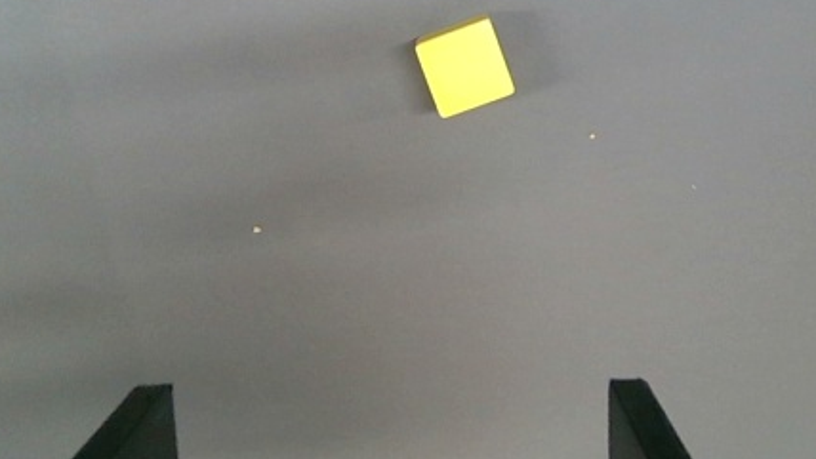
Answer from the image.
Q1. Is the yellow block still farther away than 60 cm along the line the tool tip is pointing?
A1. no

Q2. Which side of the fingers is the yellow block on, and how far over?
A2. right: 2.8 cm

Q3. Homework: in the wrist camera image, how far above or below the gripper axis is the yellow block?
A3. up: 6.3 cm

